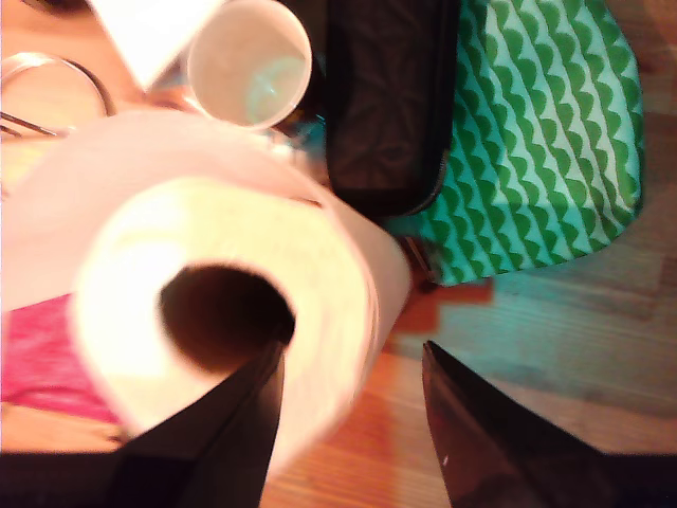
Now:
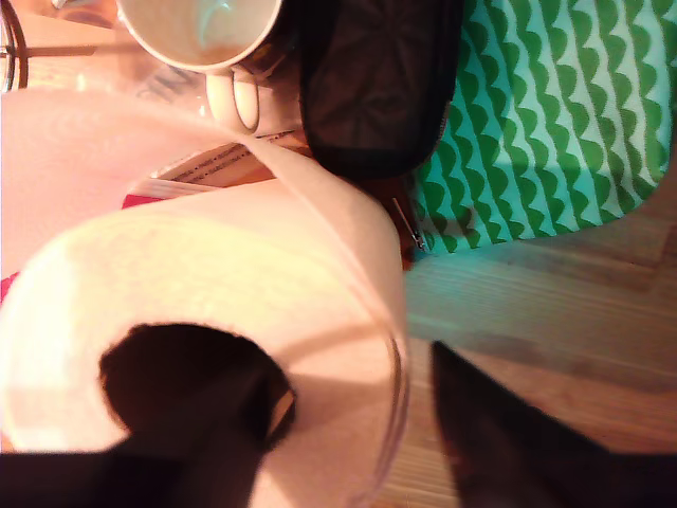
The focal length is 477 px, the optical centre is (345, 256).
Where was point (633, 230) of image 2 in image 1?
[629, 261]
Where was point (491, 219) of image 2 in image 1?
[492, 251]
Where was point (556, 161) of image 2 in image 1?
[547, 198]
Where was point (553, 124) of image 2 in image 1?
[541, 167]
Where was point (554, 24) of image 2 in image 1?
[534, 87]
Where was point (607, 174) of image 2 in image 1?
[591, 206]
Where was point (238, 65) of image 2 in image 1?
[276, 127]
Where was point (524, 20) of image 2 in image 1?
[507, 85]
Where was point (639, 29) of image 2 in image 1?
[602, 85]
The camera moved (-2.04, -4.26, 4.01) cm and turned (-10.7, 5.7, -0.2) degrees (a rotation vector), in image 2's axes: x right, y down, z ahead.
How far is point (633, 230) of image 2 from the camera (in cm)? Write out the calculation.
In image 1: (629, 261)
Lens distortion: small
Without the rotation = (629, 261) rotated by (10.7, -5.7, 0.2) degrees = (572, 174)
Disparity in x = 572 - 633 = -61 px
Pixels from centre = 572 - 345 = 227 px
Depth = (focal length * move right - pixels from centre * move ahead) / disparity = (477 * (-2.04) - 227 * 4.01) / (-61) = (-973.08 - 910.27) / (-61) = -1883.35 / (-61) = 30.9 cm
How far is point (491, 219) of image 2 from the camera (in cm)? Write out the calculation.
In image 1: (492, 251)
Lens distortion: small
Without the rotation = (492, 251) rotated by (10.7, -5.7, 0.2) degrees = (444, 162)
Disparity in y = 162 - 219 = -57 px
Pixels from centre = 162 - 256 = -94 px
Depth = (focal length * move down - pixels from centre * move ahead) / disparity = (477 * (-4.26) - (-94) * 4.01) / (-57) = (-2032.02 - (-376.94)) / (-57) = -1655.08 / (-57) = 29.0 cm
